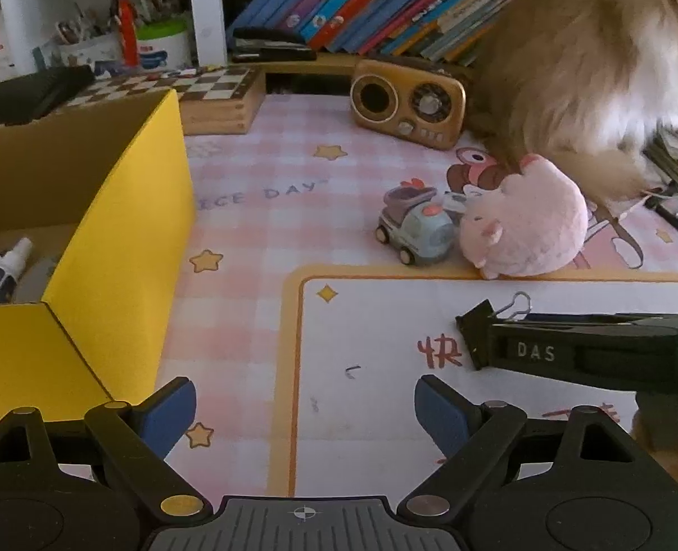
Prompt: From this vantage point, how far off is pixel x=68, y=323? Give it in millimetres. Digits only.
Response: 133

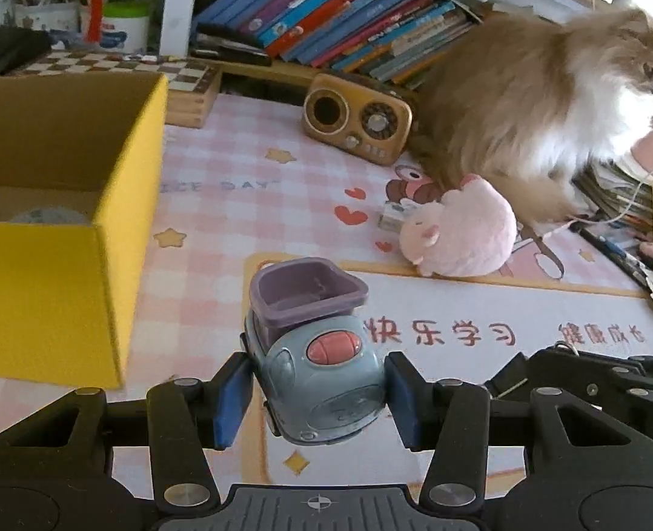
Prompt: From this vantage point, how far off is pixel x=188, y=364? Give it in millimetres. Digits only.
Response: 265

